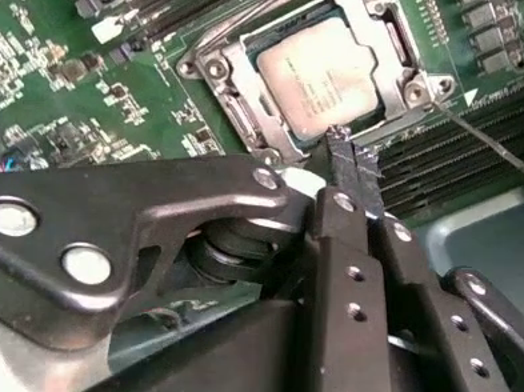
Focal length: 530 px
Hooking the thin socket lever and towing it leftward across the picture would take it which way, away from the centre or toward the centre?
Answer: toward the centre
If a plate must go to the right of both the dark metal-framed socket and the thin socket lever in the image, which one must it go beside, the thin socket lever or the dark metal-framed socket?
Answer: the thin socket lever
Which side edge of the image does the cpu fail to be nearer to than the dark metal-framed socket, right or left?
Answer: left
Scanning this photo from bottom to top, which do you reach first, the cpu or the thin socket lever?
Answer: the thin socket lever
